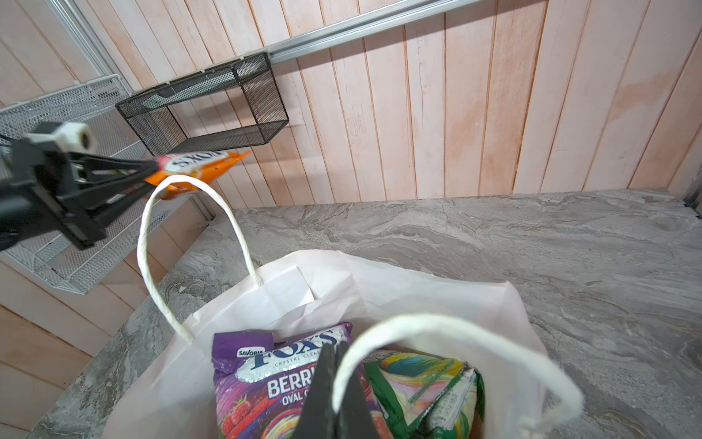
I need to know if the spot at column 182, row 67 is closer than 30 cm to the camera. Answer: No.
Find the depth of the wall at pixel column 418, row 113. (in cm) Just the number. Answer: 51.0
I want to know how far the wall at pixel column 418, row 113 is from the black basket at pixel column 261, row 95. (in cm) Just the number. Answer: 36.0
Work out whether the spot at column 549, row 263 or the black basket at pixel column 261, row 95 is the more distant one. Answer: black basket at pixel column 261, row 95
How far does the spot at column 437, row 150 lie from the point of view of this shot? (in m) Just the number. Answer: 0.541
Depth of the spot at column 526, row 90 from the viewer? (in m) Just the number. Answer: 0.436
